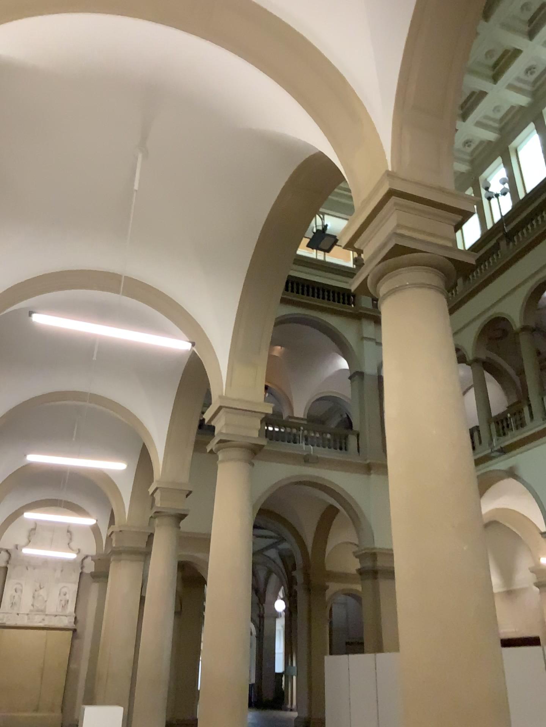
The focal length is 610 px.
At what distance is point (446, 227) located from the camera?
439cm

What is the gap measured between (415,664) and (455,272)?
260cm

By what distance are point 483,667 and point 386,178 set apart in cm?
321

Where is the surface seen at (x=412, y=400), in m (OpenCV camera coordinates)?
(0.85, 0.24, 3.76)

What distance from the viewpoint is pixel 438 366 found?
387cm

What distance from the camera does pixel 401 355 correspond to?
3.96 metres

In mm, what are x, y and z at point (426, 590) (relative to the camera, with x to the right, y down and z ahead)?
(816, 1228, 3262)

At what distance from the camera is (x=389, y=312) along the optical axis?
4188 millimetres

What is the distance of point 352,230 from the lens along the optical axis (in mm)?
4559

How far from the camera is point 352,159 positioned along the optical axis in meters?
4.59

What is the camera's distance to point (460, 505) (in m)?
3.46

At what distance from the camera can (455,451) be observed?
11.9ft

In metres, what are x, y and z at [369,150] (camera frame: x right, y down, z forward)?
(0.72, -1.59, 4.59)

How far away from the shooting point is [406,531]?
11.3 ft
